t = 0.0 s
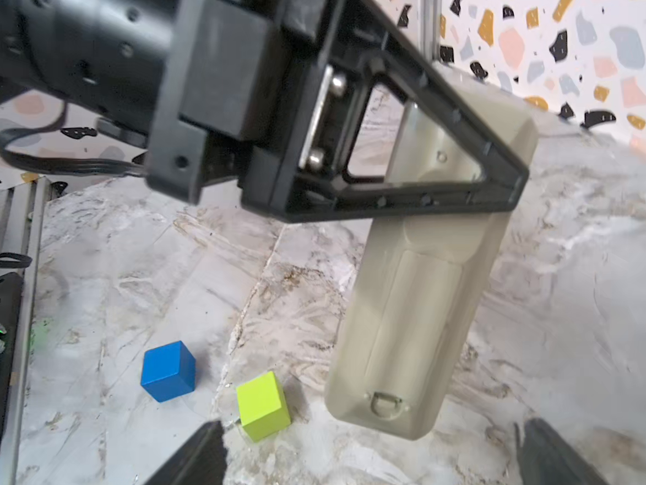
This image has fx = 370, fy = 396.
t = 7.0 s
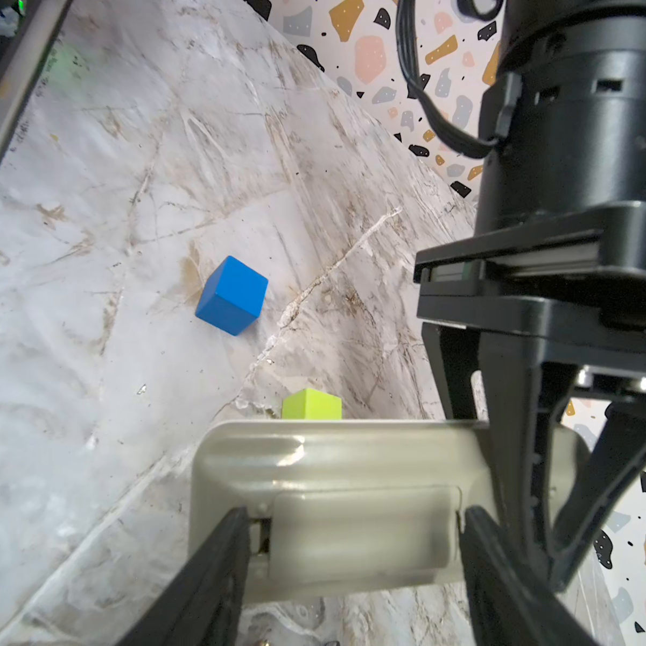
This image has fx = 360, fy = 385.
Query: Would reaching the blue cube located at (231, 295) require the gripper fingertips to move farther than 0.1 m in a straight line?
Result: yes
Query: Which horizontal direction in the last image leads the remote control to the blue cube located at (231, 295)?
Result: left
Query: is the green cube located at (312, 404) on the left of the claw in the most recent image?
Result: yes
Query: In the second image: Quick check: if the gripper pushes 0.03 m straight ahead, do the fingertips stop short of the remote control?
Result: no
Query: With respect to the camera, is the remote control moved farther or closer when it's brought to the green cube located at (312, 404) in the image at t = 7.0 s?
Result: farther
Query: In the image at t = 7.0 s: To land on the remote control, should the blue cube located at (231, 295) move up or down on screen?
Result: down
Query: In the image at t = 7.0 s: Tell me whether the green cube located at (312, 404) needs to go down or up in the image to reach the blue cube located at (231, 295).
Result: up
